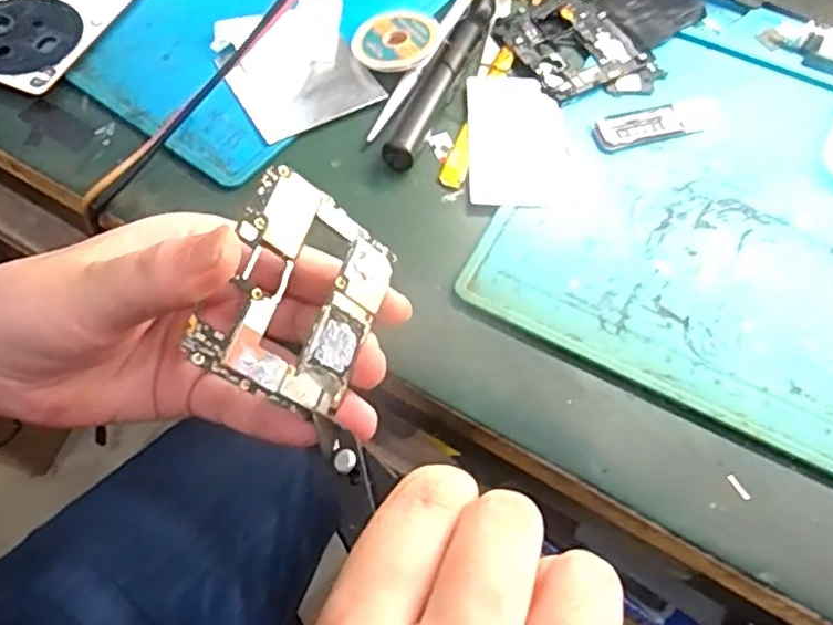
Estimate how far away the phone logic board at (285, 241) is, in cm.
22.4
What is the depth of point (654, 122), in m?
0.353
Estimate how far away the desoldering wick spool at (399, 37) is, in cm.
37.1
